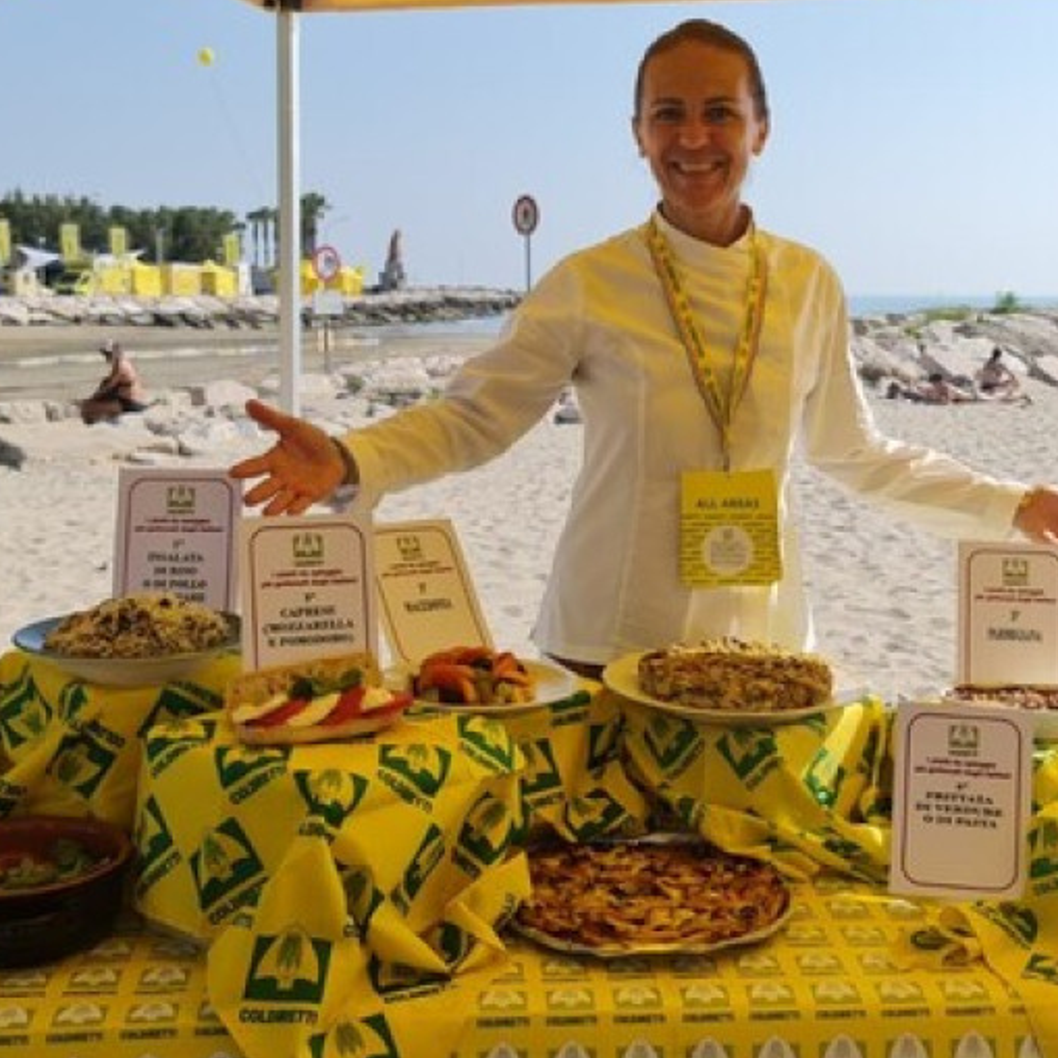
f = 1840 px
[request] How far from the camera would you say the white ceramic bowl at (125, 668) is?
Options: 192 cm | 96 cm
[reply] 192 cm
[request] Is the round white plate at (632, 691) farther from the camera than the dark ceramic bowl at (15, 909), or is it the other way around?
Options: the dark ceramic bowl | the round white plate
[reply] the round white plate
[request] Give me the longest visible dimension of the platter of food at (649, 896).
Options: 27 cm | 15 cm
[reply] 27 cm
[request] Say which is physically larger, the round white plate at (632, 691) or the white ceramic bowl at (125, 668).
Options: the round white plate | the white ceramic bowl
[reply] the round white plate
[request] depth of the platter of food at (649, 896)
Options: 100 cm | 189 cm
[reply] 189 cm
